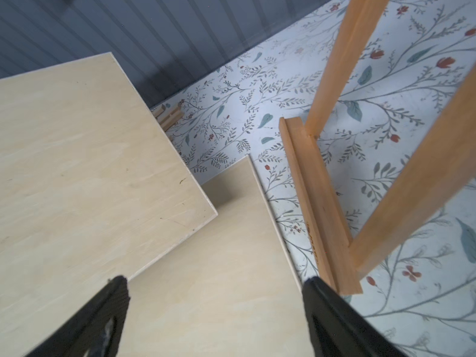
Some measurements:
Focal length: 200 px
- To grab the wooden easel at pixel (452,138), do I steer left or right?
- Right.
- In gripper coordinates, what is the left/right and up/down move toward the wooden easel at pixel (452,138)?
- 8.8 cm right, then 6.4 cm up.
